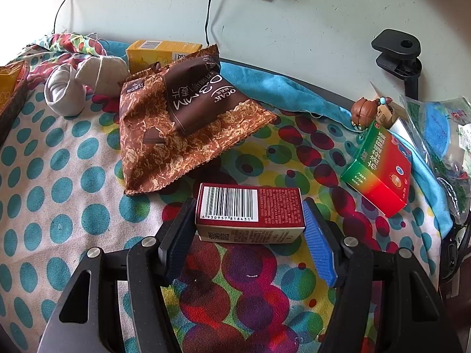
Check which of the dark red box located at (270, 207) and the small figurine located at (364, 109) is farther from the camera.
the small figurine
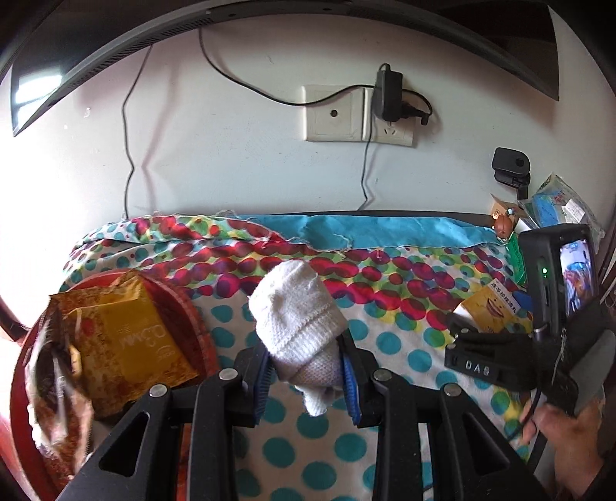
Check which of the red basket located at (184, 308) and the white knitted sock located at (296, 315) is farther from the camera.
the red basket
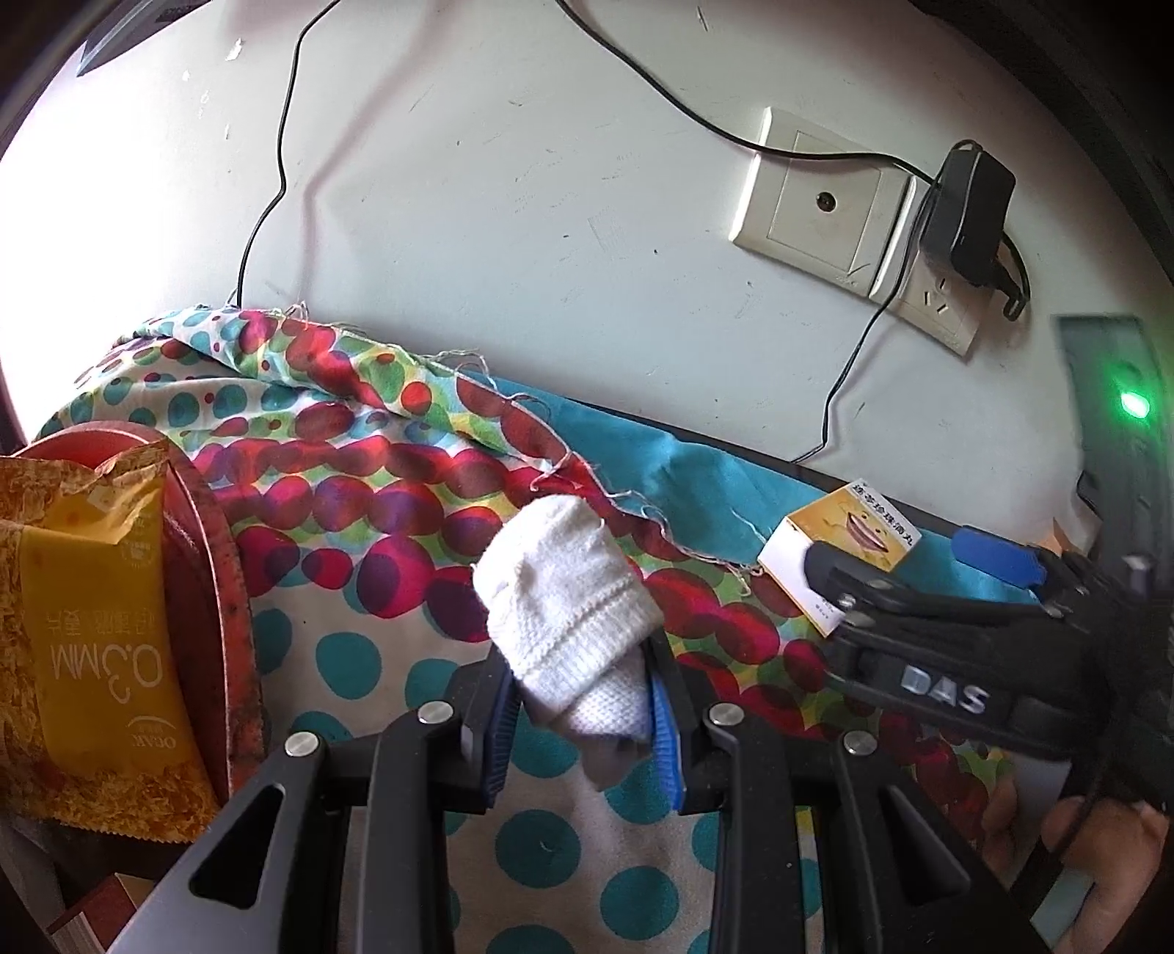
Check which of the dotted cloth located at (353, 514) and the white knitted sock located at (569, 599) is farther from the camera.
the dotted cloth
